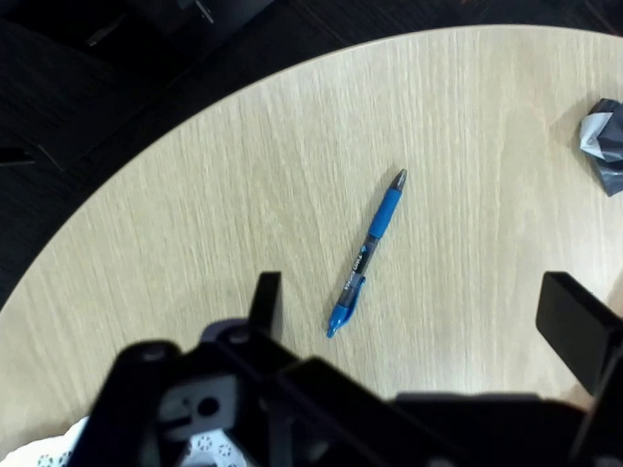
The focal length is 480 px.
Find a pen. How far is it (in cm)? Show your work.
Position in the image: (365, 255)
Edges: (331, 337), (403, 169)
Size in pixels = √((403 - 331)² + (337 - 169)²) = 183 px
Actual size ≈ 13.8 cm
Depth = focal length × actual size / size in pixels = 480 × 13.8 / 183 = 36.2 cm
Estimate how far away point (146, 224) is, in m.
0.342
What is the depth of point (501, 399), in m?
0.097
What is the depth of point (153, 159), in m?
0.334
